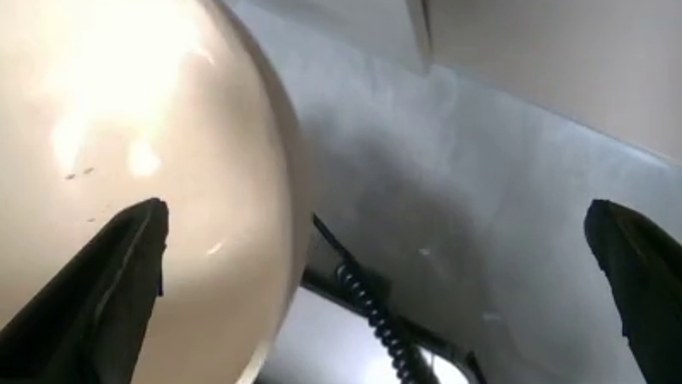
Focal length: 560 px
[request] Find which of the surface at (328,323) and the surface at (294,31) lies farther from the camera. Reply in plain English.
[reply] It would be the surface at (294,31).
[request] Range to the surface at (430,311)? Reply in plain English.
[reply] 0.658m or so.
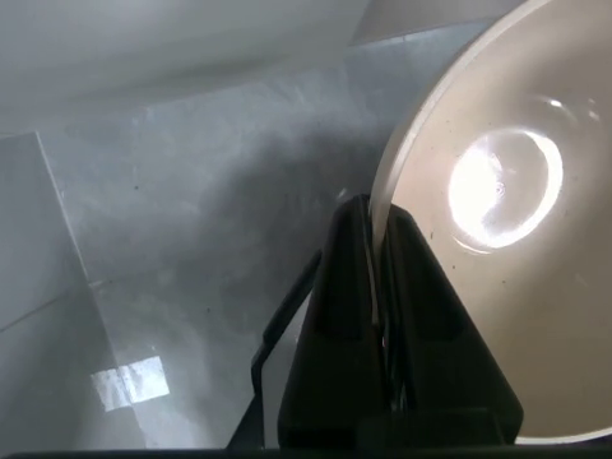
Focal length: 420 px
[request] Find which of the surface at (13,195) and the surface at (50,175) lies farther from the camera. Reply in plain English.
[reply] It would be the surface at (50,175).
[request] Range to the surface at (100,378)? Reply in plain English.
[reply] 0.641m or so.
